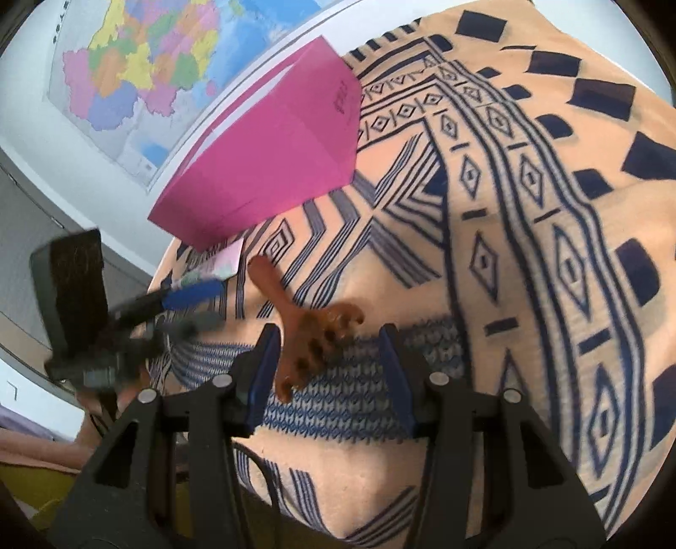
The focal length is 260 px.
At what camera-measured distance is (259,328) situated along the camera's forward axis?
7.57 inches

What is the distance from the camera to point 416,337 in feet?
0.38

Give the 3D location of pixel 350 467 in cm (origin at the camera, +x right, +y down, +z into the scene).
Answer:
(1.1, 9.6, 9.6)

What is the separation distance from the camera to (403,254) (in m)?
0.14

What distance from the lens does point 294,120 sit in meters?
0.17

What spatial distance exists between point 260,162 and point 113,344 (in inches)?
7.25

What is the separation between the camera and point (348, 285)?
0.16 metres

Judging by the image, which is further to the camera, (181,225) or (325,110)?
(181,225)

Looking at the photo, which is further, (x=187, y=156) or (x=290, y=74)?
(x=187, y=156)

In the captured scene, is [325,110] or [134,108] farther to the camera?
[134,108]

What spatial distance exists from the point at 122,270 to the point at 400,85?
5.162ft

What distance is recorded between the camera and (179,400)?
2.59 inches

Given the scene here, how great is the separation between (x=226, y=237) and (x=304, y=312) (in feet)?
0.73

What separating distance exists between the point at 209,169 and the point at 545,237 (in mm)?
264

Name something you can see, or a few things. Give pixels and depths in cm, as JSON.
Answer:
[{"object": "patterned bed", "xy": [527, 262], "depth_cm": 9.2}, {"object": "brown rake", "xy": [315, 334], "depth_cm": 14.3}]

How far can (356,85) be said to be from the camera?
1.005 feet

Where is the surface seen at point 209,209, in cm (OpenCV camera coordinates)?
(-13.9, -6.6, 27.8)

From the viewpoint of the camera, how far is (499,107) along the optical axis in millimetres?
147
